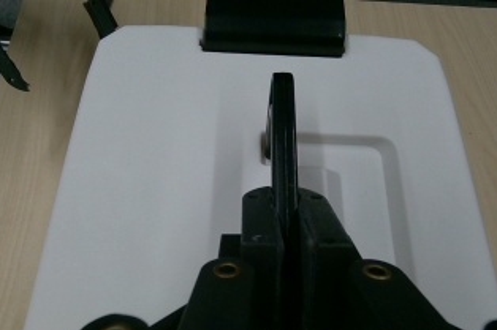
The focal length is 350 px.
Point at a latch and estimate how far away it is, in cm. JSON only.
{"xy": [273, 27], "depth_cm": 14.7}
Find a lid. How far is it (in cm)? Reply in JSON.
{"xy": [149, 196], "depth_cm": 12.0}
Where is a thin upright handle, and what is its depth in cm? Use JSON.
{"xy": [284, 142], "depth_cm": 9.7}
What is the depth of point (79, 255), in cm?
10.8
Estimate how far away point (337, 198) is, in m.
0.133
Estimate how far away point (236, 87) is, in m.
0.148
